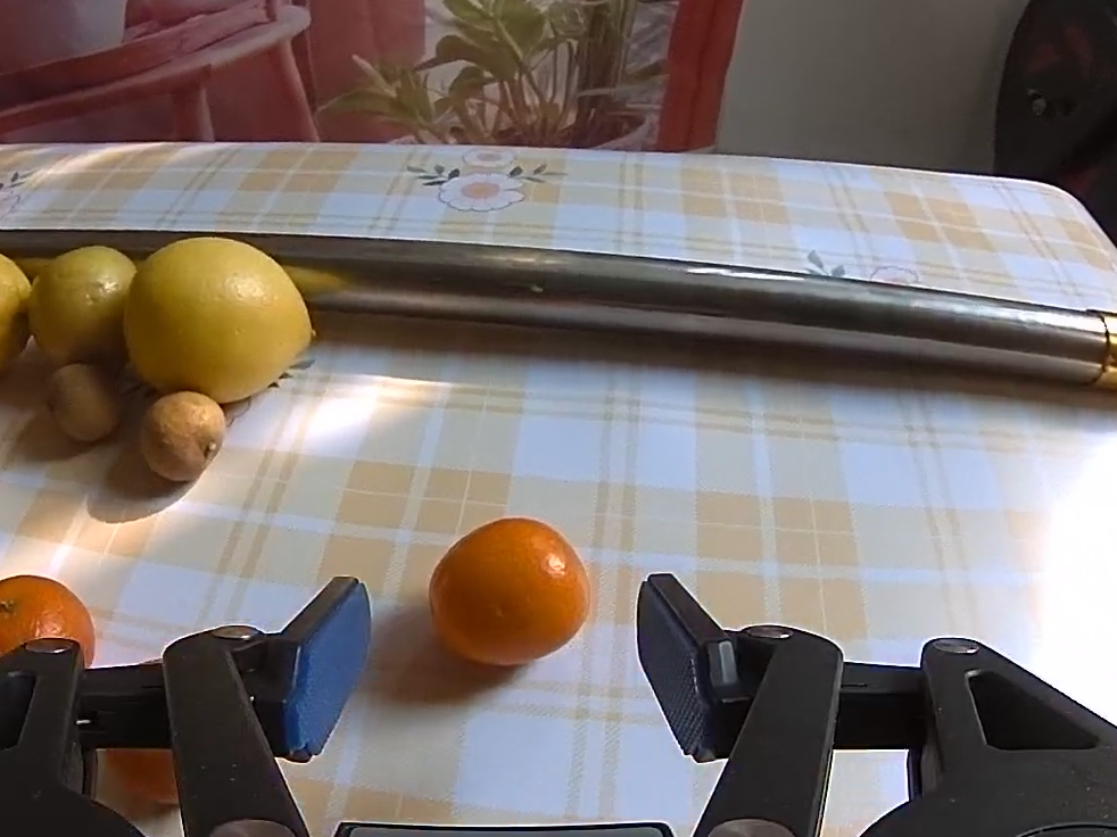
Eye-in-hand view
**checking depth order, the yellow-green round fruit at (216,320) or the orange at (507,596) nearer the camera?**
The orange is closest.

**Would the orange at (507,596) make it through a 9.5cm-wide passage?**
Yes.

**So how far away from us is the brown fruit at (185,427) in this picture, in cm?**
24.5cm or so.

